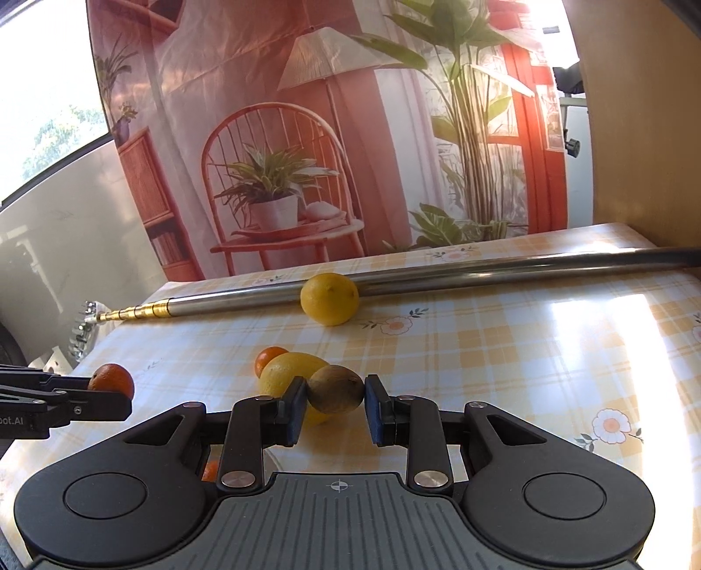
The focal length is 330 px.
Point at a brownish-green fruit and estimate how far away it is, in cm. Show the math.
Pixel: (335, 389)
Edges: (332, 364), (339, 413)
Size in the image = sqrt((339 - 332)^2 + (413 - 364)^2) = 49 px
True size: about 2.1 cm
Distance from the camera = focal length * true size / size in the image = 330 * 2.1 / 49 = 14.1 cm
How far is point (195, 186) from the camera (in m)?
0.83
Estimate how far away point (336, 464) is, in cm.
20.2
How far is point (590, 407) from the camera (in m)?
0.17
